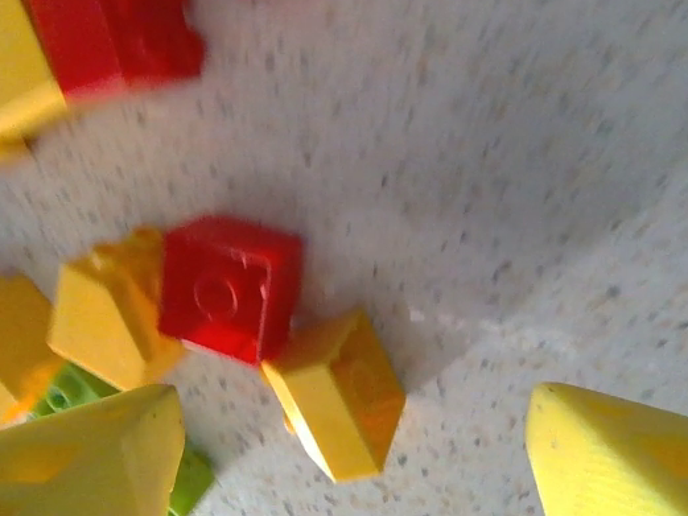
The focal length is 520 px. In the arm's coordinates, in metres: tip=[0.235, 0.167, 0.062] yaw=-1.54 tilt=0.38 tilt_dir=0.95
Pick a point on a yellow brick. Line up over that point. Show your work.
Yellow brick: pixel (337, 391)
Where the gripper would land: (410, 300)
Gap right in the picture ≈ -0.010 m
Gap up in the picture ≈ -0.013 m
Picture right, in the arm's axes = (cos(yaw), sin(yaw)) = (cos(-1.54), sin(-1.54)) = (0.031, -1.000)
Picture up, in the arm's axes = (-sin(yaw), cos(yaw)) = (1.000, 0.031)
Move = gap right × picture right + gap up × picture up = -0.010 × (0.031, -1.000) + (-0.013) × (1.000, 0.031) = (-0.013, 0.010) m
Target = tip + move = (0.235, 0.167) + (-0.013, 0.010) = (0.222, 0.177) m
Distance to move = √((-0.013)² + 0.010²) = 0.016 m
Lined up before the move (within 0.02 m)? 0.016 < 0.02, so yes
